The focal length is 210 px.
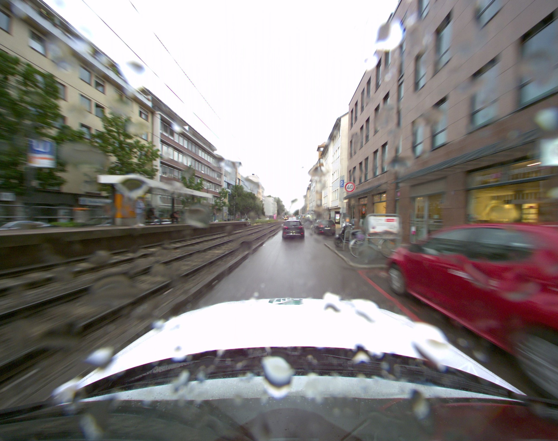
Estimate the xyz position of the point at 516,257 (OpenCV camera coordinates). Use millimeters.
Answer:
(2373, 388, 2125)

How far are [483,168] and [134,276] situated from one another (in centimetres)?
1133

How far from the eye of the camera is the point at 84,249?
8.86 m

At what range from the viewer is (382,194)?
16885 mm

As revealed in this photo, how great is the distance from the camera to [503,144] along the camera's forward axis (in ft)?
18.1

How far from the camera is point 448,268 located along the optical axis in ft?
9.33

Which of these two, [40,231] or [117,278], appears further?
[40,231]

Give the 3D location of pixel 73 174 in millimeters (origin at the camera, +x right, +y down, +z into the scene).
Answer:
(-19550, -4093, 19488)

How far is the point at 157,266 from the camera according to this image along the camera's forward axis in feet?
22.1

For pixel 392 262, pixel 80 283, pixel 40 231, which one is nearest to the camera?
pixel 392 262

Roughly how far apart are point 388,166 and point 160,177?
31.6m

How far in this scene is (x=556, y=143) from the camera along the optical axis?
449 cm

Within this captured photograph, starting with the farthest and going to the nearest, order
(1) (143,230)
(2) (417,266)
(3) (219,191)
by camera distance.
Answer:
(3) (219,191)
(1) (143,230)
(2) (417,266)

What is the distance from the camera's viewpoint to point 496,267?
2215 millimetres

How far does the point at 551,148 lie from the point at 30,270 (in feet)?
43.7

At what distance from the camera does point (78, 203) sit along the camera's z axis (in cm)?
1992

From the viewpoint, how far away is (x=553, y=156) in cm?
450

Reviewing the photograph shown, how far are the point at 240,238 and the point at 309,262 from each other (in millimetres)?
10457

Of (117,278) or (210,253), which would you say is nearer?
(117,278)

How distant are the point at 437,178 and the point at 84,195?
93.7ft

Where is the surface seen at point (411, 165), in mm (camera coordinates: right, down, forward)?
(6764, -2803, 11002)

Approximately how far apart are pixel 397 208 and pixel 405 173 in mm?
2272

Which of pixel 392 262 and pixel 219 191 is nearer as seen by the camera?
pixel 392 262
